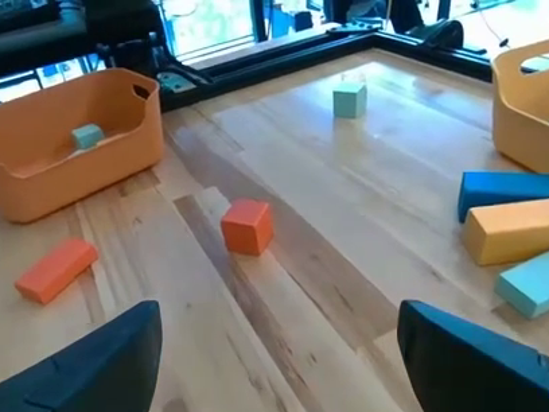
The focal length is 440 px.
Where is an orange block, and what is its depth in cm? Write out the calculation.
Position in the image: (61, 267)
Opposite edges: (27, 296), (87, 243)
Apparent size = √((87 - 27)² + (296 - 243)²) = 80 px
Physical size ≈ 6.1 cm
Depth = focal length · physical size / apparent size = 440 · 6.1 / 80 = 33.5 cm
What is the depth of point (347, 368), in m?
0.253
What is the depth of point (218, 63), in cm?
67.7
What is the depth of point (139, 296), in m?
0.325
